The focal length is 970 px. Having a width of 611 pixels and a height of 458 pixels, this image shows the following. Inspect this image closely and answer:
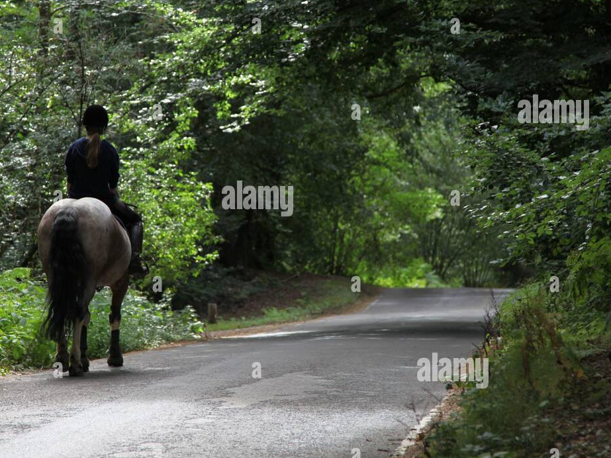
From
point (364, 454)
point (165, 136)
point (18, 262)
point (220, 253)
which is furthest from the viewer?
point (220, 253)

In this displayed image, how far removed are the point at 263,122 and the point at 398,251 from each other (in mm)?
21853

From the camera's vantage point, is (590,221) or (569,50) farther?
(569,50)

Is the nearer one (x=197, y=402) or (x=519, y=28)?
(x=197, y=402)

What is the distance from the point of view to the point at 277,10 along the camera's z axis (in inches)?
846

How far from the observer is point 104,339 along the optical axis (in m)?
16.0

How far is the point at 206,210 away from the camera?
24158mm

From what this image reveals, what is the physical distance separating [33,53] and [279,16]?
5867mm

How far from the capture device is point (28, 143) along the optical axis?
21767mm

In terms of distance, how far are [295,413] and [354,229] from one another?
136ft

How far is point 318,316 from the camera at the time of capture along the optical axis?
34.0 metres

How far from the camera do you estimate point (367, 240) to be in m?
52.4

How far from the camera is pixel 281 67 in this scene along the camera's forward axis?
23.2 m

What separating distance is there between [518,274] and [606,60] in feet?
130

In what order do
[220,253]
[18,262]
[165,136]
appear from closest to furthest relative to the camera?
1. [18,262]
2. [165,136]
3. [220,253]

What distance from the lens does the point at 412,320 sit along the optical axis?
27334 millimetres

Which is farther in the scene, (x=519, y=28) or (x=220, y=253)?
(x=220, y=253)

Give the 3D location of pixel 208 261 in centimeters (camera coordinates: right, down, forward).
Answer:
(-277, 92, 2783)

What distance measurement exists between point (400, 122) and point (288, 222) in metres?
9.26

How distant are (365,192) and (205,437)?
41.6 m

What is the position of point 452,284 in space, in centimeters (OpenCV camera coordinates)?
(930, 350, 6234)

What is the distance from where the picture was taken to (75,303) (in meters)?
11.0

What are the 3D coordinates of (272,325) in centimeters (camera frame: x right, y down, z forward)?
(-101, 294, 2956)
